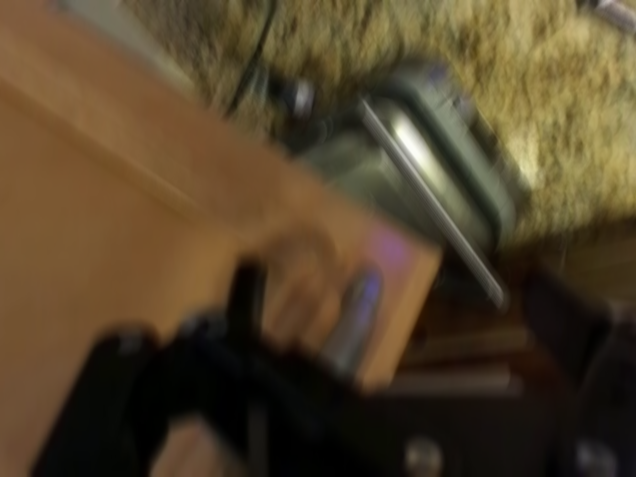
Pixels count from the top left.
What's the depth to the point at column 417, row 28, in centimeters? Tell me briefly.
67.6 cm.
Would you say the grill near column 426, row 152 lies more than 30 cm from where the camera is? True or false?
True
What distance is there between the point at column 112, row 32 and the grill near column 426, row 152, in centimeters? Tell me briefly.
50.3 cm or so.
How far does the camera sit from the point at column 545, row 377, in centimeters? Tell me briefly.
Maybe 59.7 cm.
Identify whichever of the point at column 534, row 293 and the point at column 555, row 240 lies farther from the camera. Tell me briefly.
The point at column 555, row 240 sits farther back.
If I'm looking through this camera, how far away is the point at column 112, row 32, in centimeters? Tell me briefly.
Close to 72.9 cm.
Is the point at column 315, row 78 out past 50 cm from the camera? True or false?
True
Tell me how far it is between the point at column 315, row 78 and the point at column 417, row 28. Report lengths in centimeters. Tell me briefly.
It comes to 18.9 cm.
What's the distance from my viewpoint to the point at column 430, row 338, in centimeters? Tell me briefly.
80.2 cm or so.
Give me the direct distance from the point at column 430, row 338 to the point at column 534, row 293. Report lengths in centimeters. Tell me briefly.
It's about 67.3 cm.
